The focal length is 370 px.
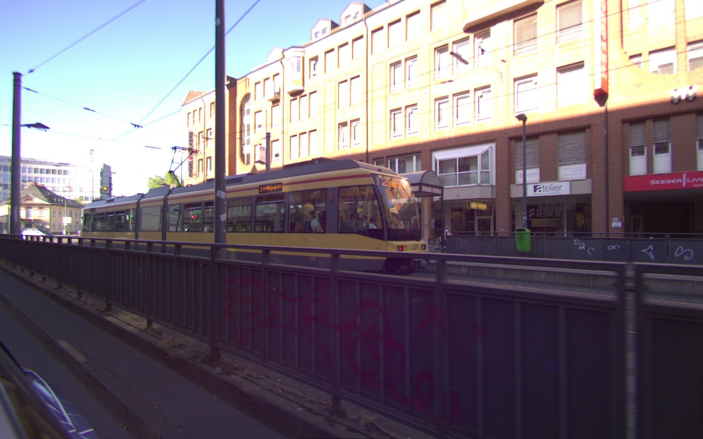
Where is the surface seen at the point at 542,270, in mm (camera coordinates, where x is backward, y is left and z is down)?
(-9168, -4936, 1288)

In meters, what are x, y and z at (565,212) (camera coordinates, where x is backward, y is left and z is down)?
(-21.45, -12.90, -0.34)

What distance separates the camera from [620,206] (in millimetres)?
17204

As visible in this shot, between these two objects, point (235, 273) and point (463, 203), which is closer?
point (235, 273)

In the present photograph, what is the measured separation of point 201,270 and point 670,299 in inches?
492

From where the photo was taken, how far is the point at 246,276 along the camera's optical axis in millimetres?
10947

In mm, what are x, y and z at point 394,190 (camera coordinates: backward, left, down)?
(-10177, -1357, -763)

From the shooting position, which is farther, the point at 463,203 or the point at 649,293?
the point at 463,203

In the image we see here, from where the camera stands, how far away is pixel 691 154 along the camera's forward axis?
1581cm

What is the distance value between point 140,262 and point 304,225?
739cm

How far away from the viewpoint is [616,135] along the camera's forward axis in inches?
684

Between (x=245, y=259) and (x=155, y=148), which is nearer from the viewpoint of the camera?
(x=245, y=259)

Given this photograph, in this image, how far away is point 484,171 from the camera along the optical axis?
69.5 feet

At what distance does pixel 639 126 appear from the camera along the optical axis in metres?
17.2

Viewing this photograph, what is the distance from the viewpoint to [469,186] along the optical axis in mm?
21513

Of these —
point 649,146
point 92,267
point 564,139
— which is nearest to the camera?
point 92,267

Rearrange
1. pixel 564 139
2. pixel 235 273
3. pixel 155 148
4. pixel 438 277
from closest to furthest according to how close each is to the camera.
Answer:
pixel 438 277 < pixel 235 273 < pixel 564 139 < pixel 155 148

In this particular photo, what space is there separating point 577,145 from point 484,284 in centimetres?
1376

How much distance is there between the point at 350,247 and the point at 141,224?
47.8 feet

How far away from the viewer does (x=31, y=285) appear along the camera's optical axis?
7702 millimetres

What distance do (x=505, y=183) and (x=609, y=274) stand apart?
13.2 m

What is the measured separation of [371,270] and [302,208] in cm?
586

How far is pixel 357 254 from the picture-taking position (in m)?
9.62
